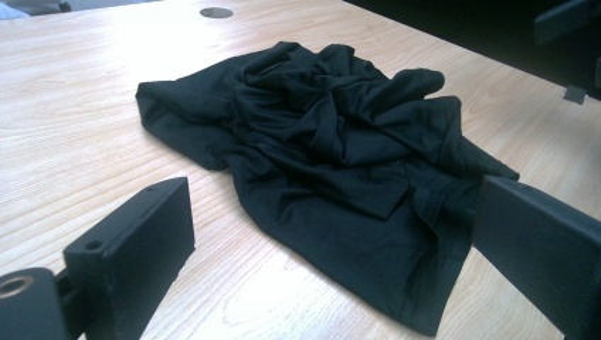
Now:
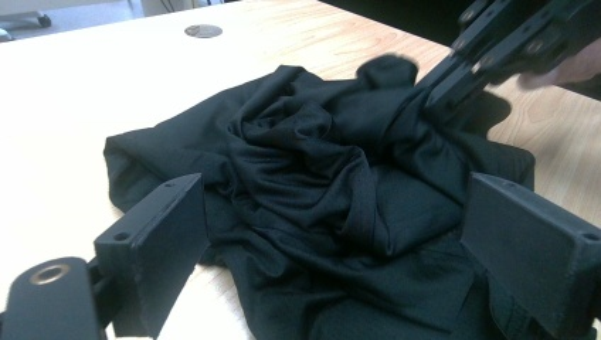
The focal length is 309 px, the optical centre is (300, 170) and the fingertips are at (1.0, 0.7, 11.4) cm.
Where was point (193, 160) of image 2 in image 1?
[205, 101]
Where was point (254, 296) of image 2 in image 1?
[245, 186]
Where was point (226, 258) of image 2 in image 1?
[226, 161]
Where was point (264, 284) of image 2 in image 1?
[253, 179]
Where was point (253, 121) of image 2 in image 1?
[254, 75]
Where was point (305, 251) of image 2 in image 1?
[283, 156]
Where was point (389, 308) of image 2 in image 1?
[342, 200]
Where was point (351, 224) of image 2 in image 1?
[317, 139]
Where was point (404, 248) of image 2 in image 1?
[357, 162]
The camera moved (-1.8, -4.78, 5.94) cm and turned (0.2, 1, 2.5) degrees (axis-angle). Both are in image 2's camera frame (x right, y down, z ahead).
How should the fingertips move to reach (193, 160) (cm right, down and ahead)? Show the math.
In image 1: (205, 101)
Lens distortion: small
Corrected for the turn = (205, 101) rotated by (-0.2, -1, -2.5) degrees = (196, 106)
Parallax in y = 106 - 160 = -54 px
Pixels from centre = 106 - 170 = -64 px
Depth = (focal length · move down - pixels from centre · move ahead) / parallax = (309 · (-4.78) - (-64) · 5.94) / (-54) = (-1477.02 - (-380.16)) / (-54) = -1096.86 / (-54) = 20.3 cm
Right of the camera = (x - centre x) · depth / focal length = (193 - 300) · 20.3 / 309 = -7.0 cm
Down from the camera = (y - centre y) · depth / focal length = (160 - 170) · 20.3 / 309 = -0.7 cm
From the fingertips = (right, down, depth) - fingertips = (-7.0, -0.7, 20.3) - (1.0, 0.7, 11.4) = (-8.0, -1.4, 8.9) cm
Is that point where the fingertips would close? no
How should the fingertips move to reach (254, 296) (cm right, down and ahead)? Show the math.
In image 1: (245, 186)
Lens distortion: small
Corrected for the turn = (245, 186) rotated by (-0.2, -1, -2.5) degrees = (240, 190)
Parallax in y = 190 - 296 = -106 px
Pixels from centre = 190 - 170 = 20 px
Depth = (focal length · move down - pixels from centre · move ahead) / parallax = (309 · (-4.78) - 20 · 5.94) / (-106) = (-1477.02 - 118.8) / (-106) = -1595.82 / (-106) = 15.1 cm
Right of the camera = (x - centre x) · depth / focal length = (254 - 300) · 15.1 / 309 = -2.2 cm
Down from the camera = (y - centre y) · depth / focal length = (296 - 170) · 15.1 / 309 = 6.2 cm
From the fingertips = (right, down, depth) - fingertips = (-2.2, 6.2, 15.1) - (1.0, 0.7, 11.4) = (-3.2, 5.5, 3.7) cm
Is that point where the fingertips would close? no
